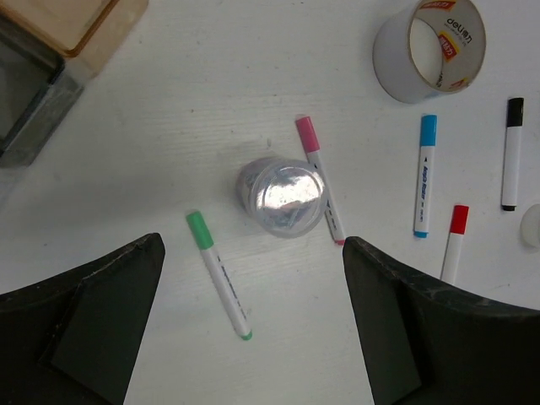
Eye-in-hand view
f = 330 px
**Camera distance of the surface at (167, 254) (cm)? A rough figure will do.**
27 centimeters

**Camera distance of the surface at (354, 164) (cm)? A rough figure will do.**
31 centimeters

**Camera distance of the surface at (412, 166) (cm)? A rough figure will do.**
33 centimeters

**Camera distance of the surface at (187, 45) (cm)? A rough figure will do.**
26 centimeters

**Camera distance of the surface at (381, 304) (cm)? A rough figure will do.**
10 centimeters

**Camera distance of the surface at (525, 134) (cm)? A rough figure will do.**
37 centimeters

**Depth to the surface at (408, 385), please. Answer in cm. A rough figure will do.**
8 centimeters

